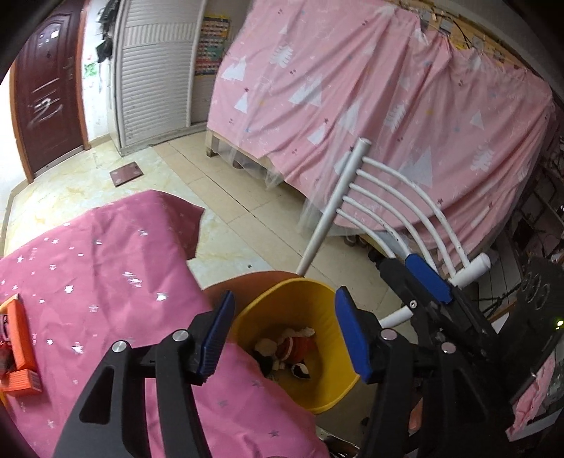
closest to cam between the surface at (386, 409) and the surface at (217, 135)? -> surface at (386, 409)
At what distance from the camera does the surface at (186, 171) appear in metres? Leave out the unit. -> 1.515
The surface at (142, 83) — depth in metres? Leave out the unit. -> 1.154
What's the depth to the surface at (170, 210) in metres? Leave out the unit. -> 0.297
What's the depth of the surface at (331, 283) in this frame in metres? Leave out the unit. -> 1.184
